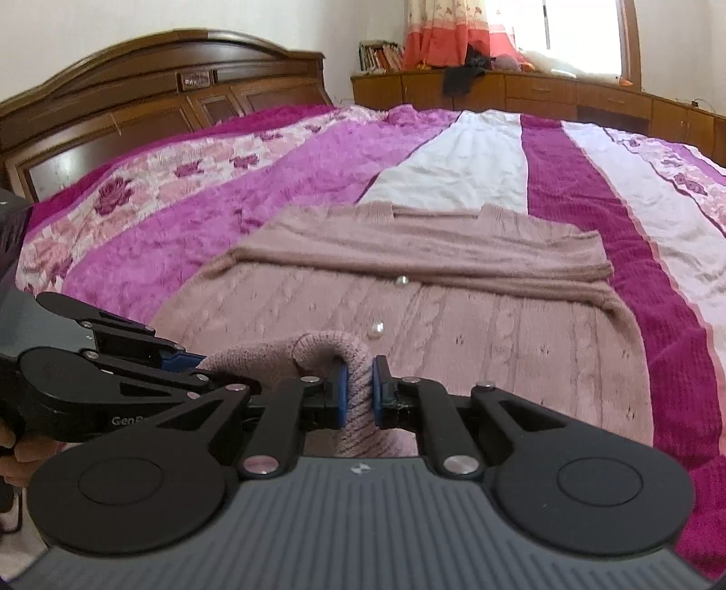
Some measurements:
1. Check if pixel (x=584, y=271) is closer to camera than pixel (x=382, y=19).
A. Yes B. No
A
2. Pixel (x=323, y=62) or pixel (x=423, y=311), which one's closer?
A. pixel (x=423, y=311) B. pixel (x=323, y=62)
A
3. how far is it pixel (x=155, y=94) to pixel (x=578, y=31)
A. 1374 millimeters B. 2999 millimeters
B
4. Need to know how much deeper pixel (x=155, y=94) is than pixel (x=109, y=321).
A. 1214 millimeters B. 816 millimeters
B
